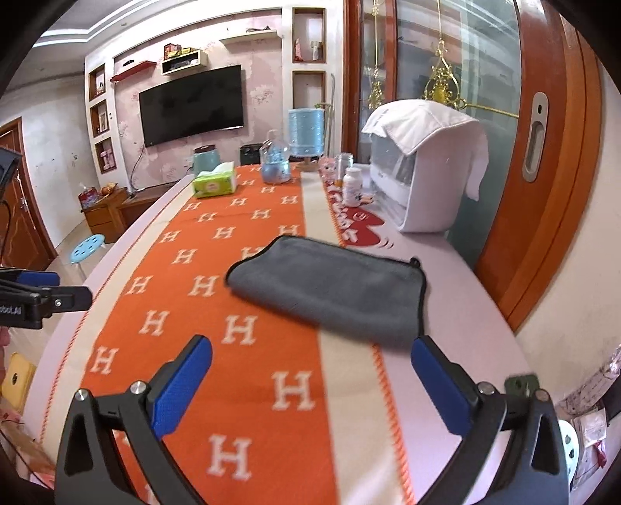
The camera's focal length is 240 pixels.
> What's the distance to the spot at pixel [190, 417] from the camera position?
20.5 cm
> Please report the distance between the lens and the spot at pixel [413, 375].
25.3 cm
> How far back from the lens is the spot at pixel [383, 359]?
27.4 cm
> Camera-to-spot at pixel [378, 445] range?
18.9 cm
> what is distance of the spot at pixel [204, 140] to the camera
192.0 cm
> In this photo, does the spot at pixel [349, 264] lie less than 60 cm from the point the shot was taken from?
yes
> distance from camera to the spot at pixel [272, 323]?
32.1 cm
